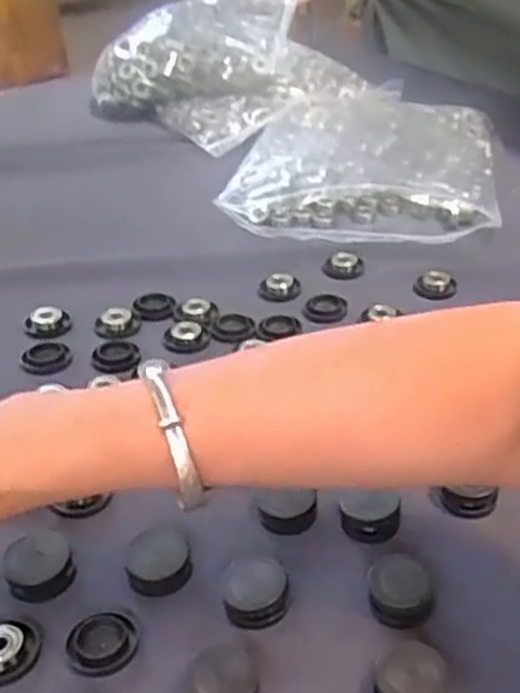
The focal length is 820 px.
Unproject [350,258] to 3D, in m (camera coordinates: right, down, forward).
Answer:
(0.075, -0.072, 0.673)

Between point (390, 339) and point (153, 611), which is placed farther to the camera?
point (153, 611)

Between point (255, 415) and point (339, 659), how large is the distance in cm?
14.2

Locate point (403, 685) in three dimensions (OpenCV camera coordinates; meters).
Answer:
(0.063, 0.149, 0.346)

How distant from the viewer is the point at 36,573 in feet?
1.370

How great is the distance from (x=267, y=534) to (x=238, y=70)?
0.591m

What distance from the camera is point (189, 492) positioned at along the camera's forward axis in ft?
1.078

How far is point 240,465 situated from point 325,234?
0.430m

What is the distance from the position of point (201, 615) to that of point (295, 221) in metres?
0.422

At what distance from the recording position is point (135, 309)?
62.7cm

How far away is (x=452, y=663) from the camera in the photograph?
369mm

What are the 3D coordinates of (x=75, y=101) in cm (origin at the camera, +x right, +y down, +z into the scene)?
(-20.4, -27.4, 97.5)

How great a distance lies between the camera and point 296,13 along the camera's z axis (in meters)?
1.080

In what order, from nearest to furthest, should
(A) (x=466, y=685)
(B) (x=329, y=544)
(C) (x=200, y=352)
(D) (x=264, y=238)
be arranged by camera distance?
1. (A) (x=466, y=685)
2. (B) (x=329, y=544)
3. (C) (x=200, y=352)
4. (D) (x=264, y=238)

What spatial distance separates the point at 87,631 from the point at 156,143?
0.610 m

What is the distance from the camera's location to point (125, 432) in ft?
1.043

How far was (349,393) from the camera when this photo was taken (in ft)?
1.048

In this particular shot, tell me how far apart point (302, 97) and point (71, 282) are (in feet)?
1.267

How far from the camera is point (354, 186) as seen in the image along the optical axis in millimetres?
732

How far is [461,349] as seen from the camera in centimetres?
31.2

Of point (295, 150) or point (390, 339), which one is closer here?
point (390, 339)

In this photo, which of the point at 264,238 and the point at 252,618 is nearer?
the point at 252,618

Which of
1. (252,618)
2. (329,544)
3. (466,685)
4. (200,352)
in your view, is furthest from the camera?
(200,352)
